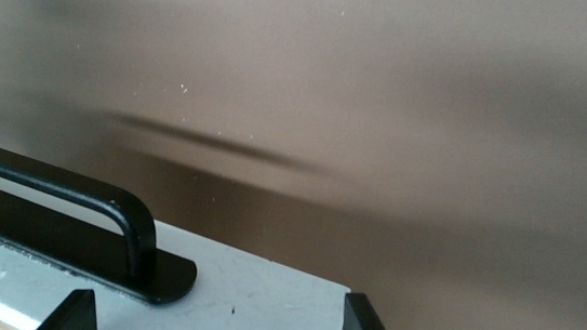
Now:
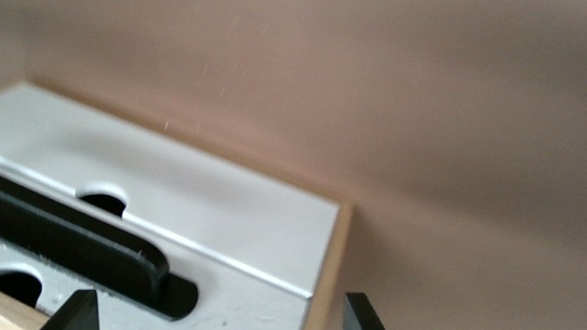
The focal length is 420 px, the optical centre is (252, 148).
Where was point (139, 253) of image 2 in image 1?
moved
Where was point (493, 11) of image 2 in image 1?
[480, 115]
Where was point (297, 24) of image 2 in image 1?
[283, 134]
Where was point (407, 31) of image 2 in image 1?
[394, 138]
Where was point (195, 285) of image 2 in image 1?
moved
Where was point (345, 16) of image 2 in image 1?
[330, 125]
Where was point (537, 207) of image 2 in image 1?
[568, 320]
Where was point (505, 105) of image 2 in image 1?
[509, 209]
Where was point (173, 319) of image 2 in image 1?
moved
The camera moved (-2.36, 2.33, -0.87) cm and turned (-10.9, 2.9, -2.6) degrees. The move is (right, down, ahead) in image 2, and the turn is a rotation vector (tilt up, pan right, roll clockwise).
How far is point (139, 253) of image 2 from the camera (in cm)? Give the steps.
Match in image 1: it moved, so can't triangulate
Estimated depth: about 22.7 cm
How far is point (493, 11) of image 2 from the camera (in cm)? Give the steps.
Match in image 1: (480, 115)
Lens distortion: small
Without the rotation = (480, 115) rotated by (10.9, -2.9, 2.6) degrees = (463, 45)
Shift in y = 45 - 11 = 34 px
Pixels from centre = 45 - 148 = -103 px
Depth = (focal length * move down - pixels from centre * move ahead) / shift = (420 * 2.33 - (-103) * (-0.87)) / 34 = (978.6 - 89.61) / 34 = 888.99 / 34 = 26.1 cm
